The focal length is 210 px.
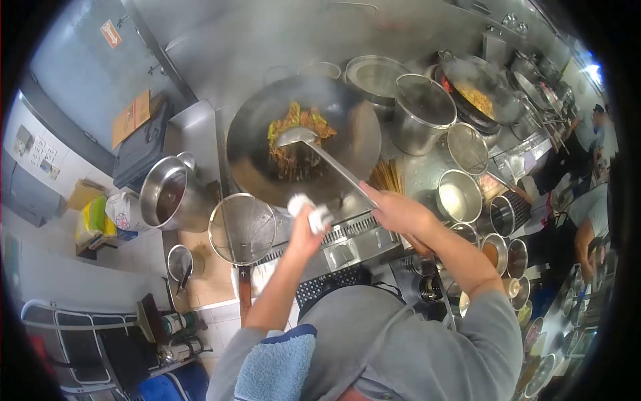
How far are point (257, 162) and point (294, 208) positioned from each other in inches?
8.84

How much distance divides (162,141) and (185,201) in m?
0.51

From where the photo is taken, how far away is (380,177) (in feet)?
2.12

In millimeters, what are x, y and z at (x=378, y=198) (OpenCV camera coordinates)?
(125, -8, 366)

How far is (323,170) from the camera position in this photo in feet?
2.23

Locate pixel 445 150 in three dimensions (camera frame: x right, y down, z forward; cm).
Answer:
(56.2, -22.0, 70.6)

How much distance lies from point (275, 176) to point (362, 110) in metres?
0.33

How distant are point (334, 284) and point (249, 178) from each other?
0.98 m

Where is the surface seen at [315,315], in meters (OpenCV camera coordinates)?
(0.009, 0.231, 0.374)

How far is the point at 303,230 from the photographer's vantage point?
435 mm

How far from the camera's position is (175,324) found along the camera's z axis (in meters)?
0.93

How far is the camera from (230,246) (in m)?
0.65

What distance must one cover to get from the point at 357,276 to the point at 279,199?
931mm

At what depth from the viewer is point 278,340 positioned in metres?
0.23

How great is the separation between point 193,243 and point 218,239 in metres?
0.12

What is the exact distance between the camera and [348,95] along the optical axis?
0.61 metres

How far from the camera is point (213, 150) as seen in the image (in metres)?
0.81

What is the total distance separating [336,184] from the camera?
0.69 metres
